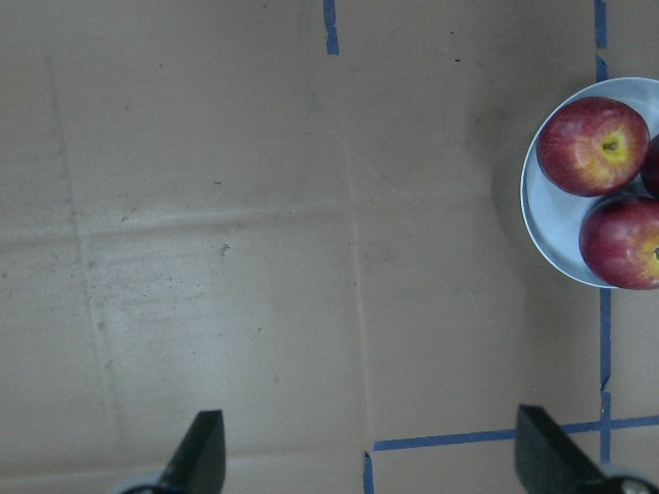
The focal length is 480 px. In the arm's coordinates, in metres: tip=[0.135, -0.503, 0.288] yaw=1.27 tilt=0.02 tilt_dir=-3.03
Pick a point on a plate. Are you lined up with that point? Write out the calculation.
Plate: at (552, 211)
Going straight down, the gripper lands at: (347, 285)
Error right in the image ≈ 0.185 m
Error up in the image ≈ 0.067 m
Image right, in the arm's axes = (cos(yaw), sin(yaw)) = (cos(1.27), sin(1.27)) = (0.296, 0.955)
Image up, in the arm's axes = (-sin(yaw), cos(yaw)) = (-0.955, 0.296)
Move = error right × image right + error up × image up = 0.185 × (0.296, 0.955) + 0.067 × (-0.955, 0.296) = (-0.009, 0.197) m
Goal = tip + move = (0.135, -0.503) + (-0.009, 0.197) = (0.126, -0.306) m
Length of the move = √((-0.009)² + 0.197²) = 0.197 m
Lined up (within 0.02 m)? 0.197 ≥ 0.02, so no
